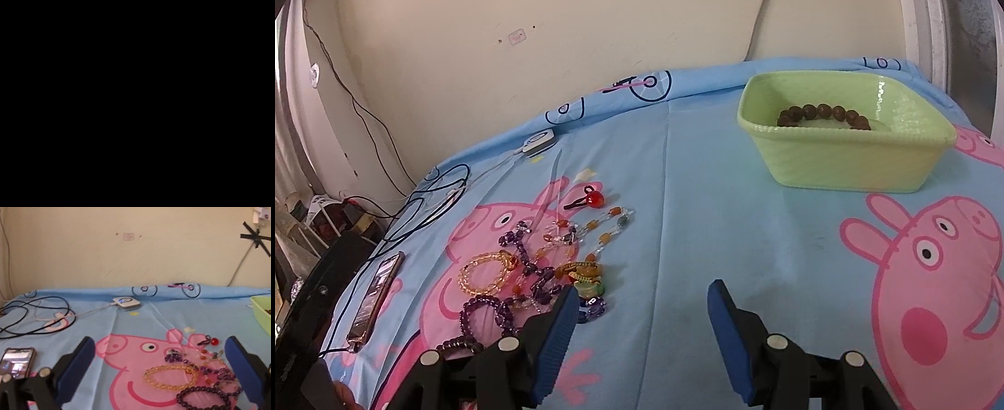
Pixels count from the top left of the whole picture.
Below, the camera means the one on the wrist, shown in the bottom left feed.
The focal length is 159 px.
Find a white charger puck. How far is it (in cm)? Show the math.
Position in the image: (127, 303)
Endpoints: (114, 303), (140, 301)
Size in the image = sqrt((140 - 114)^2 + (303 - 301)^2) = 26 px
Actual size: about 7.4 cm
Distance from the camera = focal length * actual size / size in the image = 159 * 7.4 / 26 = 45.3 cm
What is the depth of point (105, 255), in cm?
48.6
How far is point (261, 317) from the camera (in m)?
0.323
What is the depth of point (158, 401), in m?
0.162
